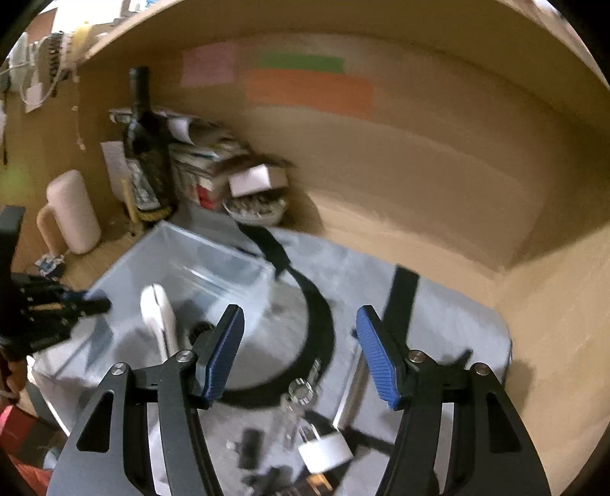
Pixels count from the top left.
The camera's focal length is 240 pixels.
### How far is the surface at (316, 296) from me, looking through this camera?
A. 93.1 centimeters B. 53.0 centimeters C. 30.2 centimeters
C. 30.2 centimeters

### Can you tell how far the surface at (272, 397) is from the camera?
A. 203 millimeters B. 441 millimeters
A. 203 millimeters

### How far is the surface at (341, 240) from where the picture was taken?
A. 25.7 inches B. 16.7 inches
B. 16.7 inches

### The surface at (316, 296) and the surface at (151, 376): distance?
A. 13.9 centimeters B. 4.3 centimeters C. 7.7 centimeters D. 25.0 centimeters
D. 25.0 centimeters

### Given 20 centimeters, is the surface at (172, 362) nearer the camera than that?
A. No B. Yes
B. Yes

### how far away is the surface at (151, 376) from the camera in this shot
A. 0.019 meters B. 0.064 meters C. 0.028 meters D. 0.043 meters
B. 0.064 meters

